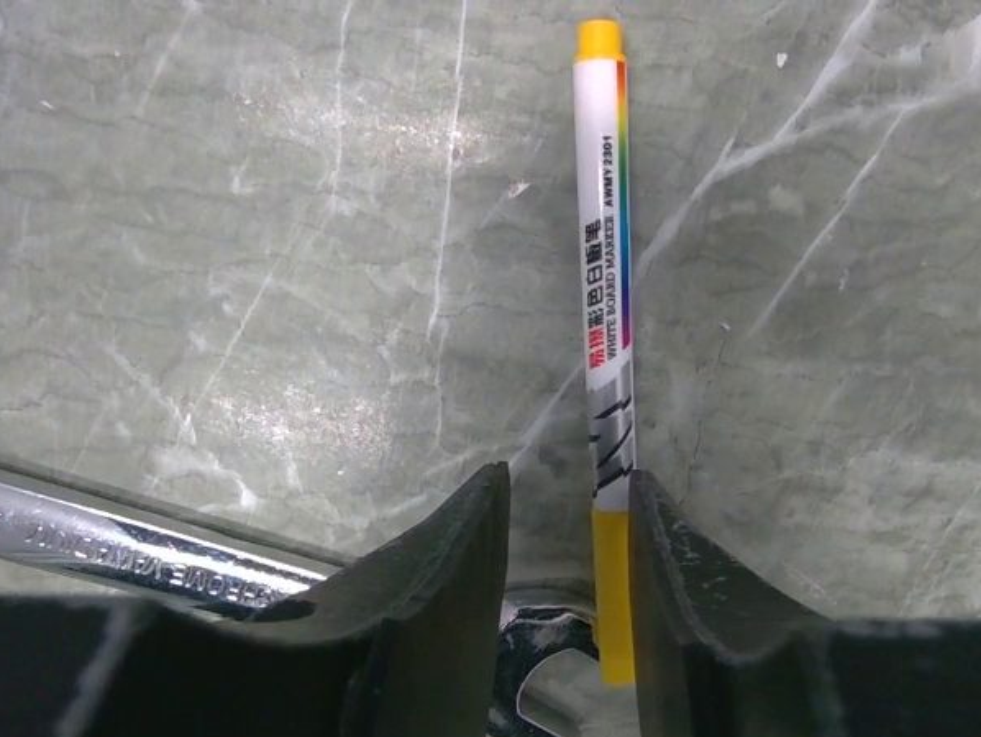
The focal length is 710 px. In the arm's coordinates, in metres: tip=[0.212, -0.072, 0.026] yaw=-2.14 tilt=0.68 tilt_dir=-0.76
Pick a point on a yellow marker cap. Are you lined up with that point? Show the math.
Yellow marker cap: pixel (607, 521)
Where the gripper would land, going straight down: (560, 455)
Offset right in the picture ≈ 0.010 m
Offset up in the picture ≈ -0.014 m
Picture right, in the arm's axes = (cos(yaw), sin(yaw)) = (cos(-2.14), sin(-2.14)) = (-0.539, -0.842)
Picture up, in the arm's axes = (-sin(yaw), cos(yaw)) = (0.842, -0.539)
Move = offset right × picture right + offset up × picture up = 0.010 × (-0.539, -0.842) + (-0.014) × (0.842, -0.539) = (-0.017, -0.001) m
Goal = tip + move = (0.212, -0.072) + (-0.017, -0.001) = (0.195, -0.073) m
Distance to move = √((-0.017)² + (-0.001)²) = 0.017 m
Lined up (within 0.02 m)? 0.017 < 0.02, so yes
